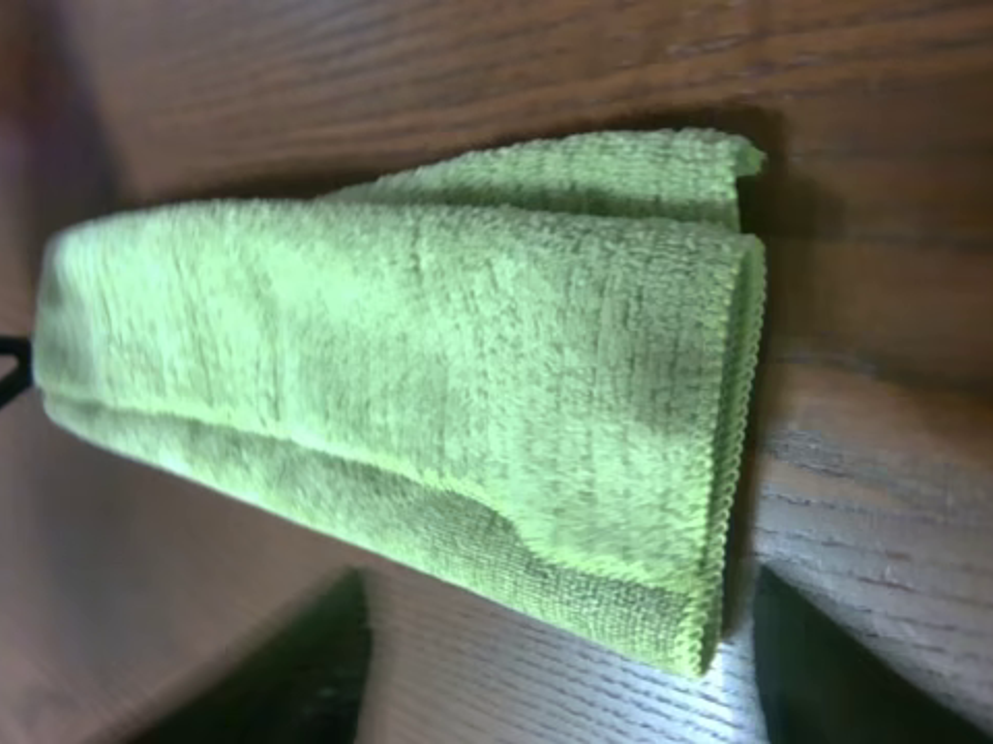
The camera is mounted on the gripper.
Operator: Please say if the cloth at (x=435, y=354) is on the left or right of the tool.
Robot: left
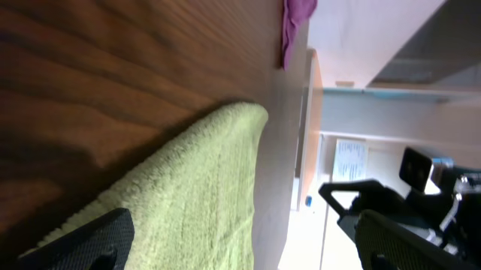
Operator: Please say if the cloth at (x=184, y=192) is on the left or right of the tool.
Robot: left
